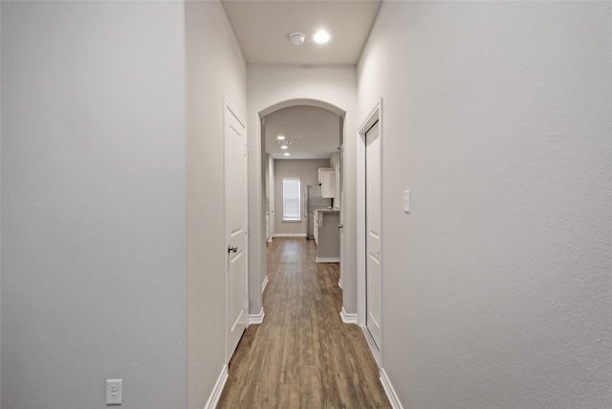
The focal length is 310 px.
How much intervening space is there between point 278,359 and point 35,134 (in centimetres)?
213

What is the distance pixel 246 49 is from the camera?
2.82 m

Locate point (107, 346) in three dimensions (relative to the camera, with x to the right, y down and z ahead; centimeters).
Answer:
(-96, 69, 152)

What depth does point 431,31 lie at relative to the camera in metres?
1.34

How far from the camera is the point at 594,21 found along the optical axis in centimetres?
60

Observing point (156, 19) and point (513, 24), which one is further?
point (156, 19)

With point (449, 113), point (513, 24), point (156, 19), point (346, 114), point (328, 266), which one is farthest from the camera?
point (328, 266)

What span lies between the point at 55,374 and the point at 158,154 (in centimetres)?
118

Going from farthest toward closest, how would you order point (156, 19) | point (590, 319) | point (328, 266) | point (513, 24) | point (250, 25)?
point (328, 266) > point (250, 25) > point (156, 19) > point (513, 24) > point (590, 319)

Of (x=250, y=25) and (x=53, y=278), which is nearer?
(x=53, y=278)

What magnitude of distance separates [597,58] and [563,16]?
0.45ft

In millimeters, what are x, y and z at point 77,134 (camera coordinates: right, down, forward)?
(-1106, -339, 1518)

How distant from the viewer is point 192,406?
5.15 feet

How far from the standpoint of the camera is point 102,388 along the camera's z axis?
59.8 inches

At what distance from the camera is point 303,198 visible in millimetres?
10625

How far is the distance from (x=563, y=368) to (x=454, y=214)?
57 cm

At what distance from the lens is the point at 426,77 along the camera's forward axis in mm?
1406

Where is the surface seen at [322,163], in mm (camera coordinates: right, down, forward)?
(559, -1374, 10453)

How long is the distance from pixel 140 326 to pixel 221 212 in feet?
2.80

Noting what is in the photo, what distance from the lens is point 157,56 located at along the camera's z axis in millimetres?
1509

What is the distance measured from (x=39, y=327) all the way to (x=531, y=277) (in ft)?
6.72

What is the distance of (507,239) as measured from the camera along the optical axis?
2.78 ft

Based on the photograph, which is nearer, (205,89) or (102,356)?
(102,356)
